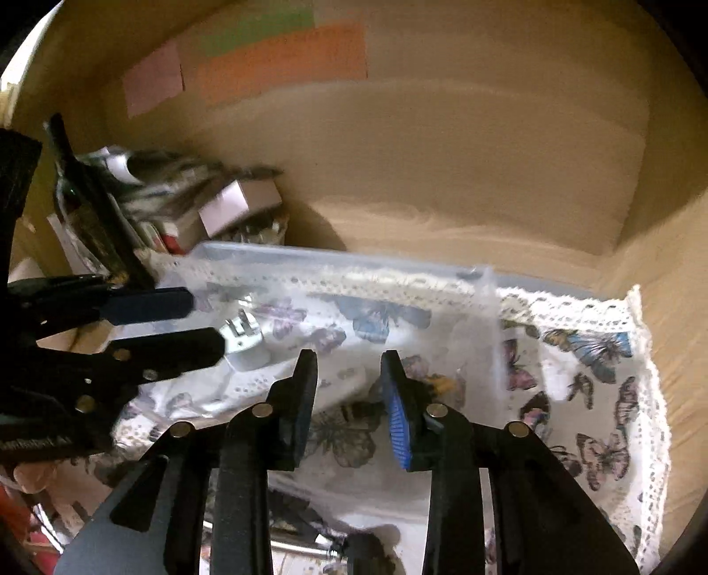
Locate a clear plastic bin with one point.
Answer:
[336,261]

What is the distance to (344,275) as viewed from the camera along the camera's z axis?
27.6 centimetres

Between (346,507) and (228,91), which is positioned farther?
(228,91)

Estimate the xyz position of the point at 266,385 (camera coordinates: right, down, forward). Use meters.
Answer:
(-0.065, 0.074, 0.204)

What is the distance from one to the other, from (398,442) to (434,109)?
0.264 meters

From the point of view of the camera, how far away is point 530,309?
0.228 meters

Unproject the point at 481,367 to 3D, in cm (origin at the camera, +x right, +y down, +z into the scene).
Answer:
(11.0, 6.0, 19.9)

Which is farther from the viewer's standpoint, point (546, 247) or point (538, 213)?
point (546, 247)

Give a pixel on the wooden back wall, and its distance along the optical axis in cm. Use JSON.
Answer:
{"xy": [443, 168], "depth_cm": 24.6}

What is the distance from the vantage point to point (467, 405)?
0.178 metres

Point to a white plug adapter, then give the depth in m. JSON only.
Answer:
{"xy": [244, 341], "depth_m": 0.203}

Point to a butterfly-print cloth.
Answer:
(593,398)

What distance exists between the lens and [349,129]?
0.802 feet

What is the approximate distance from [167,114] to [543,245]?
1.719 ft

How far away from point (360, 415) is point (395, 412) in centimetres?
10.6

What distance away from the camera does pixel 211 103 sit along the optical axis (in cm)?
24.5

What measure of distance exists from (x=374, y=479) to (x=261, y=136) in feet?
1.146

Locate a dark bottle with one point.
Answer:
[84,204]

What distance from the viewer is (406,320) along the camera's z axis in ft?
0.801

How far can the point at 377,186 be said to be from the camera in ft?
0.925

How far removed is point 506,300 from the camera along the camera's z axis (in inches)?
9.40

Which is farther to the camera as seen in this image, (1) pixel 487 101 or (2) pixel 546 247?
(2) pixel 546 247
